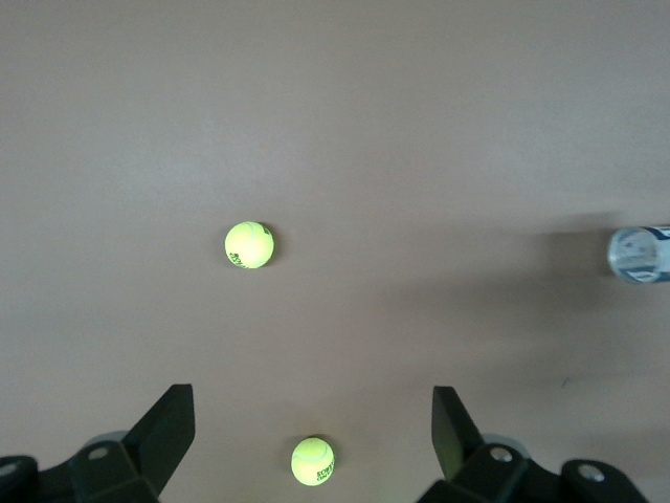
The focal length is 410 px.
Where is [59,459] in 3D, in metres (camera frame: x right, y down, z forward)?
(-0.472, 0.344, 0.680)

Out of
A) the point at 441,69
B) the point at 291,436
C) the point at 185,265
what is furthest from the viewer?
the point at 291,436

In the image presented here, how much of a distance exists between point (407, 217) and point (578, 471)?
1.727 feet

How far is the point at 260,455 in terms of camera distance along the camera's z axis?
678mm

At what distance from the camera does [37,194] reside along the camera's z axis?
609mm

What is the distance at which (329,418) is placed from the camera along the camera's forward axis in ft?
2.186

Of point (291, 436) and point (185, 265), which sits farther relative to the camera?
point (291, 436)

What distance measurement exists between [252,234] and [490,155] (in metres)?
0.365

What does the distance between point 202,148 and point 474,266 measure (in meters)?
0.448

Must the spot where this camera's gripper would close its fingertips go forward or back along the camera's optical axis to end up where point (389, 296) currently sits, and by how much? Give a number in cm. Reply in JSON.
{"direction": "forward", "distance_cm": 46.8}

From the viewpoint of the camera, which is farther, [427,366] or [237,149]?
[427,366]

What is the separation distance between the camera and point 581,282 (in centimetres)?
62.9

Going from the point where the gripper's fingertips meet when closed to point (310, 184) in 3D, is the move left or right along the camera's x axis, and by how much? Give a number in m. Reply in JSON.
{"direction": "left", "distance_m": 0.031}

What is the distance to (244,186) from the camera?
607mm

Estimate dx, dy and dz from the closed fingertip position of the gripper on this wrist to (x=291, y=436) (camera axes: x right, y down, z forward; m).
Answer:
(-0.067, 0.238, 0.508)

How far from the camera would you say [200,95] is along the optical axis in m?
0.586

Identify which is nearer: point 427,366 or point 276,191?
point 276,191

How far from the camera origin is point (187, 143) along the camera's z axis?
59.7 centimetres

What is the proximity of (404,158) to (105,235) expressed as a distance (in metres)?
0.470

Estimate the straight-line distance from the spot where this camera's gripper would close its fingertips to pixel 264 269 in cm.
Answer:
47.6

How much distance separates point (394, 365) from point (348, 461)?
18.8cm

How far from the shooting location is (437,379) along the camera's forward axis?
65.5 centimetres

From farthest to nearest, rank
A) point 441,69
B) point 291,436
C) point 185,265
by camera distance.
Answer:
point 291,436 → point 185,265 → point 441,69

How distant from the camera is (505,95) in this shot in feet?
1.919

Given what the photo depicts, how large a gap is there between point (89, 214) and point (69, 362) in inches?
9.64

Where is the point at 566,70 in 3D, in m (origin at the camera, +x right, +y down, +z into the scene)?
(0.329, -0.267, 0.579)

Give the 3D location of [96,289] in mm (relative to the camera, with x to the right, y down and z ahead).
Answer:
(-379, 53, 632)
